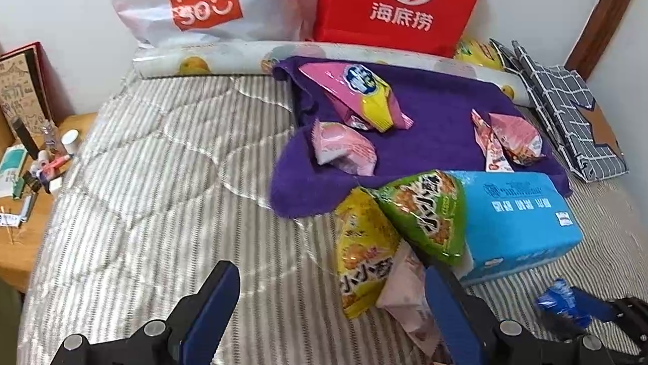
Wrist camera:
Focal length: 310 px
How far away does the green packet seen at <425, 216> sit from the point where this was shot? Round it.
0.20 metres
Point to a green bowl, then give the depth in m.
Can't see any green bowl
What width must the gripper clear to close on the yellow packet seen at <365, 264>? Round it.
0.04 metres
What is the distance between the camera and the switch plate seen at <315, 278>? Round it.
Switch plate not visible
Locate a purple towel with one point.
<438, 138>
